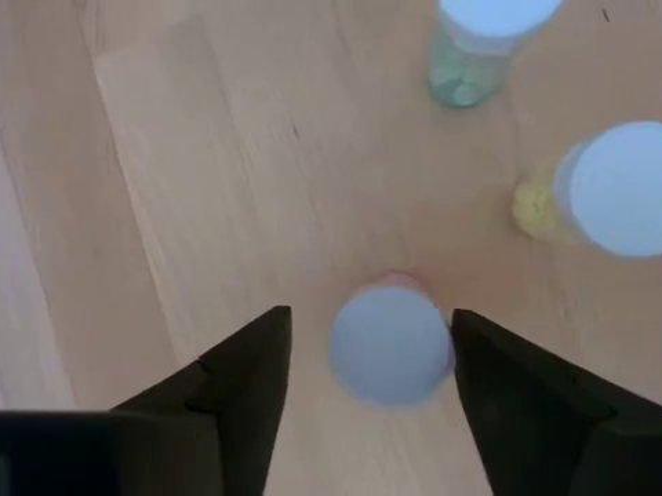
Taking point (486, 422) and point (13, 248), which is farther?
point (13, 248)

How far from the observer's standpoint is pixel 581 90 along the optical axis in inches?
5.73

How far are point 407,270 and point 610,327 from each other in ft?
0.226

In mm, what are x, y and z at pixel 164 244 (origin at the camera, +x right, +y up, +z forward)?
(-63, 1, 170)

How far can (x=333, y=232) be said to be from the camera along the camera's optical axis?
16.0 cm

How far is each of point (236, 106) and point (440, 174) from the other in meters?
0.078

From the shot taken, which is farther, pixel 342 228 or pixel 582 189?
pixel 342 228

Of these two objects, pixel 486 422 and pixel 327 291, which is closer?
pixel 486 422

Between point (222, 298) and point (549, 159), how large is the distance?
4.90 inches

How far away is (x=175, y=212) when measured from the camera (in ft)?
0.554

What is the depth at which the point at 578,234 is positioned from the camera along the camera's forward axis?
3.67 inches

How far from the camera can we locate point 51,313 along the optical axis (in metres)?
0.179

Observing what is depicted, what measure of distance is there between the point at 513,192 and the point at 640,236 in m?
0.063

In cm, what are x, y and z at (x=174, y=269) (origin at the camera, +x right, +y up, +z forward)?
(-6.0, -0.8, 17.0)

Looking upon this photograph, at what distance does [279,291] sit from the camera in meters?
0.163

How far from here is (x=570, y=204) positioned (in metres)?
0.090

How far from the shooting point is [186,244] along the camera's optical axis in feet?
0.553
